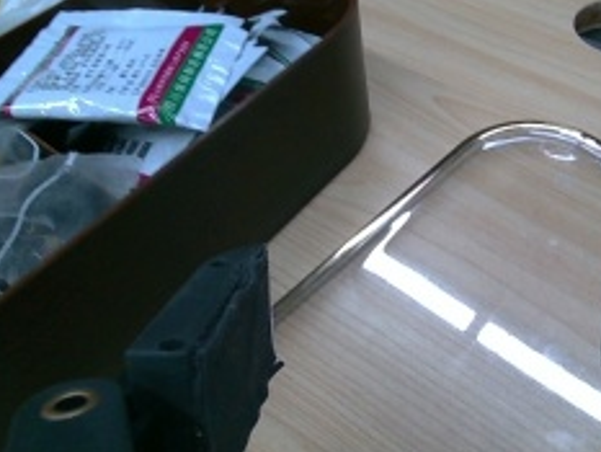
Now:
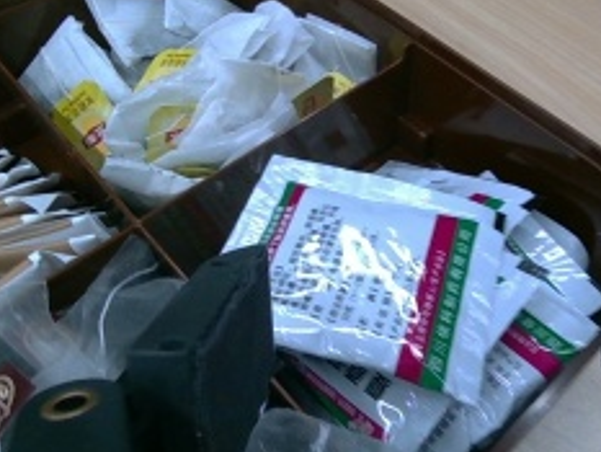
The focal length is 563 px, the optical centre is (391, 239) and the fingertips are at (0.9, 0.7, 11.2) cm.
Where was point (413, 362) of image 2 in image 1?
[150, 107]
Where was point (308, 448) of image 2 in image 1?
[54, 169]
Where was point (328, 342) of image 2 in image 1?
[81, 106]
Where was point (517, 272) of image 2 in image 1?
[251, 49]
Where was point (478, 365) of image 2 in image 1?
[211, 108]
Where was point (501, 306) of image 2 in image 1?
[236, 72]
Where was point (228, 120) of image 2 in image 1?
[30, 2]
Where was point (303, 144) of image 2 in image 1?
[92, 5]
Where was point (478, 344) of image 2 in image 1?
[213, 95]
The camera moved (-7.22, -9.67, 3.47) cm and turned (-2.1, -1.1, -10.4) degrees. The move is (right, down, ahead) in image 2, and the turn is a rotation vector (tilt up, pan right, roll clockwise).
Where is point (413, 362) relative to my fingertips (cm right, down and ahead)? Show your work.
In image 1: (150, 107)
Lens distortion: small
Corrected for the turn = (150, 107) rotated by (2.1, 1.1, 10.4) degrees = (190, 46)
Shift in y = 46 - 362 = -316 px
Pixels from centre = 46 - 239 = -193 px
Depth = (focal length * move down - pixels from centre * move ahead) / shift = (563 * (-9.67) - (-193) * 3.47) / (-316) = (-5444.21 - (-669.71)) / (-316) = -4774.5 / (-316) = 15.1 cm
Right of the camera = (x - centre x) * depth / focal length = (413 - 391) * 15.1 / 563 = 0.6 cm
Down from the camera = (y - centre y) * depth / focal length = (362 - 239) * 15.1 / 563 = 3.3 cm
From the fingertips = (right, down, depth) - fingertips = (0.6, 3.3, 15.1) - (0.9, 0.7, 11.2) = (-0.3, 2.6, 3.9) cm
Would the fingertips close on that exact spot? no
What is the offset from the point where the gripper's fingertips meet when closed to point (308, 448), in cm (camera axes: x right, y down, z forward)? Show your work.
In image 1: (54, 169)
Lens distortion: small
Corrected for the turn = (54, 169) rotated by (2.1, 1.1, 10.4) degrees = (86, 90)
Shift in y = 90 - 448 = -358 px
Pixels from centre = 90 - 239 = -149 px
Depth = (focal length * move down - pixels from centre * move ahead) / shift = (563 * (-9.67) - (-149) * 3.47) / (-358) = (-5444.21 - (-517.03)) / (-358) = -4927.18 / (-358) = 13.8 cm
Right of the camera = (x - centre x) * depth / focal length = (308 - 391) * 13.8 / 563 = -2.0 cm
Down from the camera = (y - centre y) * depth / focal length = (448 - 239) * 13.8 / 563 = 5.1 cm
From the fingertips = (right, down, depth) - fingertips = (-2.0, 5.1, 13.8) - (0.9, 0.7, 11.2) = (-2.9, 4.4, 2.6) cm
Would the fingertips close on that exact spot? no
